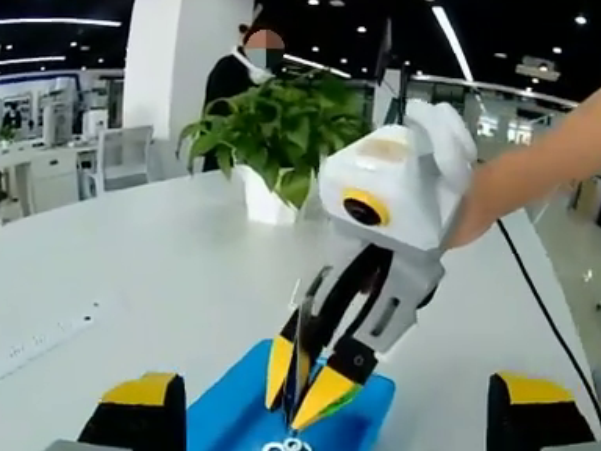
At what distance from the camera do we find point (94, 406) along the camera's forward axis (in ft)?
0.741

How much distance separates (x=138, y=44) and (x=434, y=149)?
12.337ft

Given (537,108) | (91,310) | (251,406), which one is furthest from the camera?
(537,108)

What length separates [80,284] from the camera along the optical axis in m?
0.419

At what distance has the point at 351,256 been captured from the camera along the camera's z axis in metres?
0.209

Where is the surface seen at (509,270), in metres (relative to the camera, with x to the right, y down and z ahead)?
(0.393, 0.084, 0.531)

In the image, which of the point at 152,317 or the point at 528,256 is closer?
the point at 152,317

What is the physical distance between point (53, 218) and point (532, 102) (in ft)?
20.981

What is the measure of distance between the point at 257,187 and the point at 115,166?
6.686ft

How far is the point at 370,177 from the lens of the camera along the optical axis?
6.03 inches

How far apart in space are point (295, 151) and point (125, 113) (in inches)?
133.75

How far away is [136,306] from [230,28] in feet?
11.459

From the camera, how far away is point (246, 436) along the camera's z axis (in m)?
0.225

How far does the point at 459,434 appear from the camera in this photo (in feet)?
0.715

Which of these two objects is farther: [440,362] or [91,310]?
[91,310]

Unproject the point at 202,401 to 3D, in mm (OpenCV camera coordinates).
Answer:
(-72, 123, 203)

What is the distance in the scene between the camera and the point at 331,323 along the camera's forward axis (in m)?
0.202

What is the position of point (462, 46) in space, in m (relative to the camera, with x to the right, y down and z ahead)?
(2.477, -2.865, 4.199)

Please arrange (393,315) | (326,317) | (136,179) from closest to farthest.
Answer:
(393,315) → (326,317) → (136,179)

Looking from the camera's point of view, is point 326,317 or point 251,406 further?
point 251,406

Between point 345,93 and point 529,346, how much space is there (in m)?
0.558

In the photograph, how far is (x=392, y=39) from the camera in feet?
5.514

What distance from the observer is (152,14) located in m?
2.660
